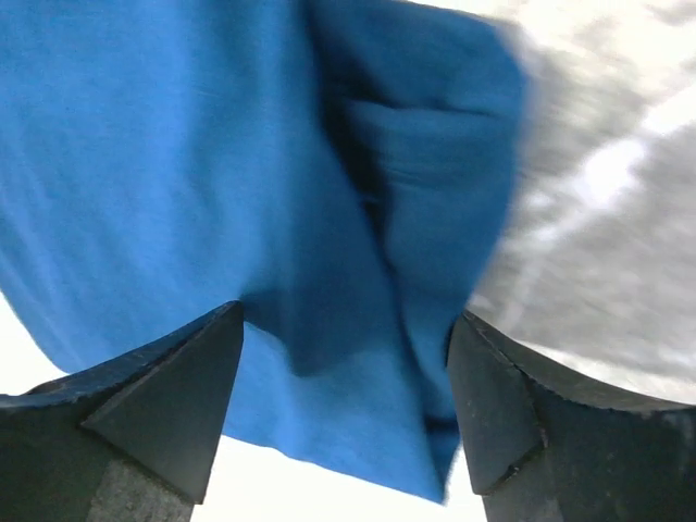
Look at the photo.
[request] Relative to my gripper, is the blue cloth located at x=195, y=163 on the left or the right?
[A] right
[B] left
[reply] B
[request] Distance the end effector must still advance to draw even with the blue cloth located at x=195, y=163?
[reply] 11 millimetres
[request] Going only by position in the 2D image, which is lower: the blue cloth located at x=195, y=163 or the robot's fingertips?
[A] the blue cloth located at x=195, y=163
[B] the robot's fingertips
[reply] B
